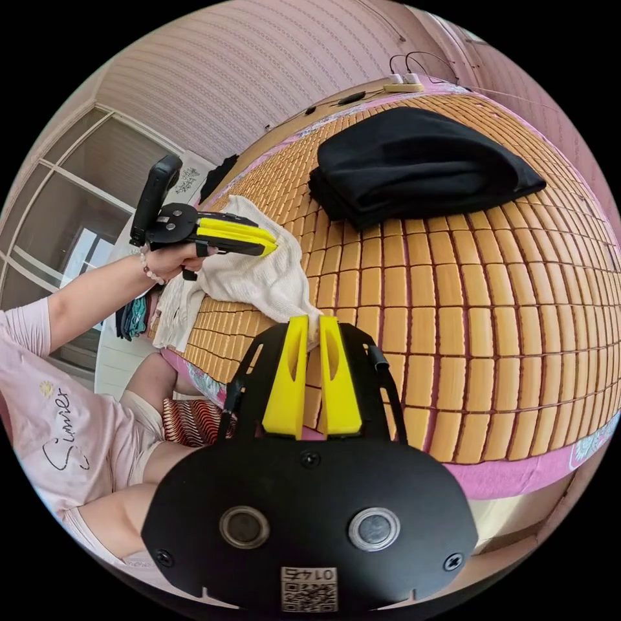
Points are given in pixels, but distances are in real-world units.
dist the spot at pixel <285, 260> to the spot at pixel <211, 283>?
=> It comes to 187 mm.
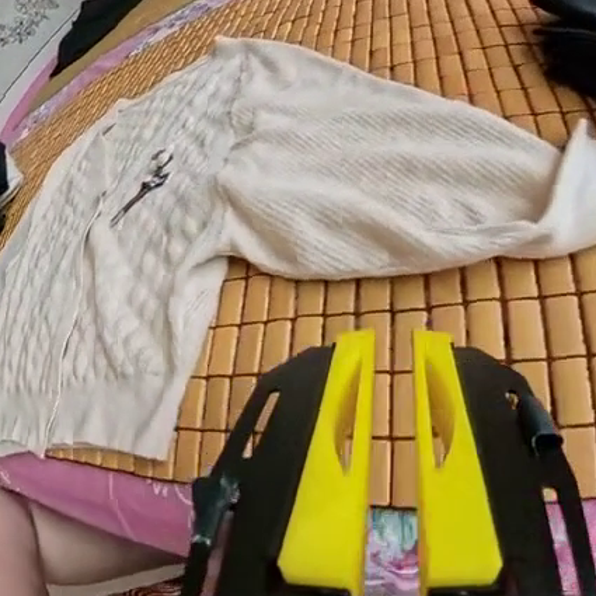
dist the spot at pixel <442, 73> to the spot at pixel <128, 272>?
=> It comes to 357 mm.
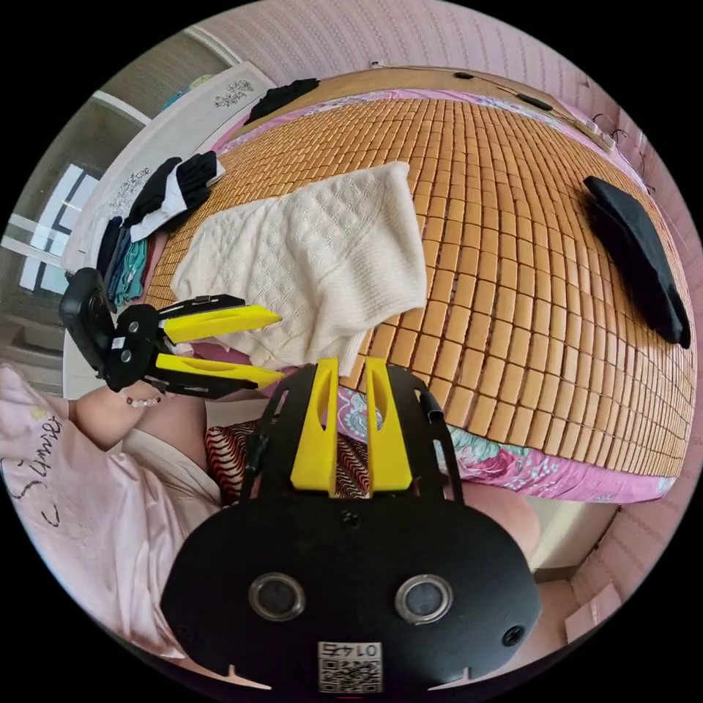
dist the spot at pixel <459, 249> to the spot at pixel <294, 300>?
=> It comes to 209 mm.
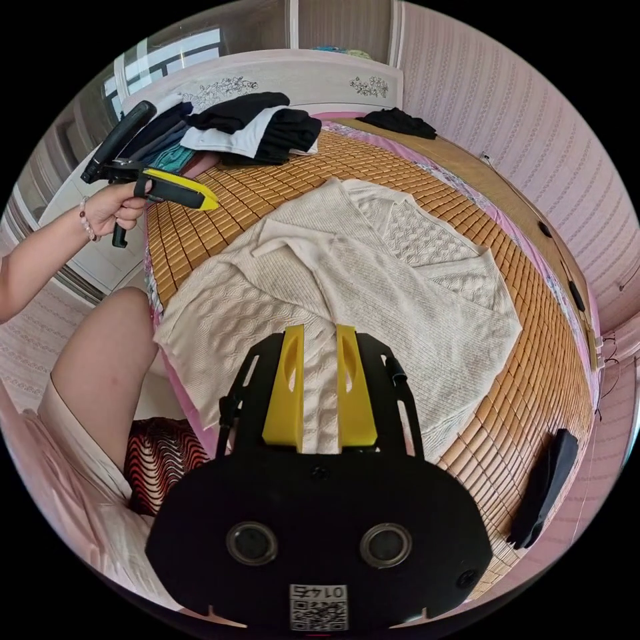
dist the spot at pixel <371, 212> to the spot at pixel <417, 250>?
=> It comes to 118 mm.
